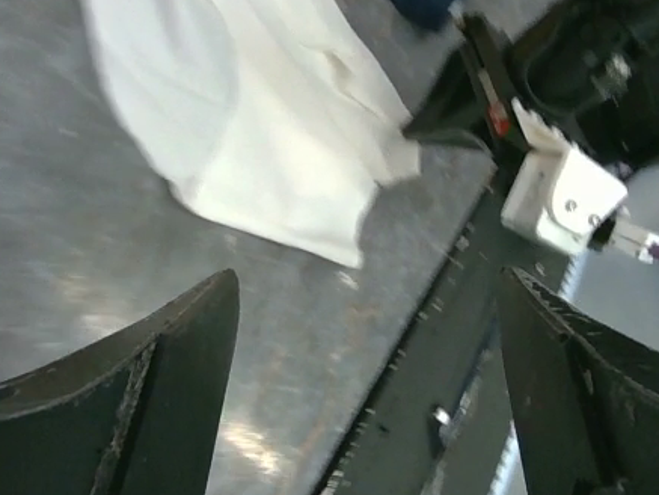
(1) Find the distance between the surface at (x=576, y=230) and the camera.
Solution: 26.1 cm
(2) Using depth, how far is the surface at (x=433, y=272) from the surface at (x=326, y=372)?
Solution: 11.5 cm
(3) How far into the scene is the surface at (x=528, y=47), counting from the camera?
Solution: 30.2 cm
